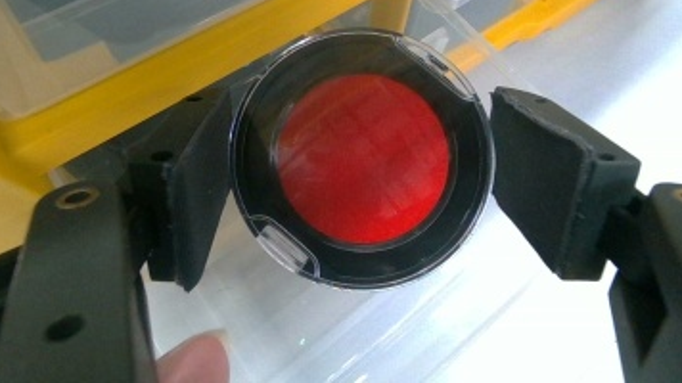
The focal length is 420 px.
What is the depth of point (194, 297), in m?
0.190
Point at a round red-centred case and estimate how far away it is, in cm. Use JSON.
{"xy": [363, 159], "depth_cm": 8.9}
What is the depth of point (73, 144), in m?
0.096
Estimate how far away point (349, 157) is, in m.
0.089
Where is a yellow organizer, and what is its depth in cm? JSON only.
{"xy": [215, 29], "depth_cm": 10.5}
